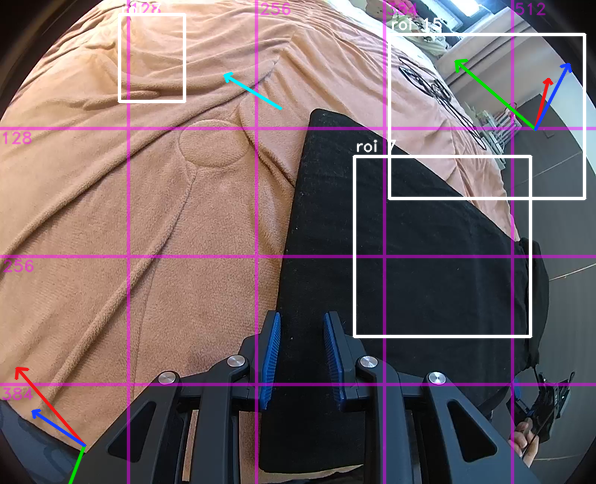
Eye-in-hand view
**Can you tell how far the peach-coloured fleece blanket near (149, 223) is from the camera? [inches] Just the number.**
4.6

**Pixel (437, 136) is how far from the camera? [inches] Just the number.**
12.6

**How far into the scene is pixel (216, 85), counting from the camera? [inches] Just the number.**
6.3

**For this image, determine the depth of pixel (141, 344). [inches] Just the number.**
3.8

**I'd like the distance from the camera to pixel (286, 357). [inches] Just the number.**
4.3

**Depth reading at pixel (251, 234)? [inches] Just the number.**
5.6

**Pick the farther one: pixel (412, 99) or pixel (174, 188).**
pixel (412, 99)

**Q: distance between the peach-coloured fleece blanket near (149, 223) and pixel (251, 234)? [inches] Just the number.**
2.6

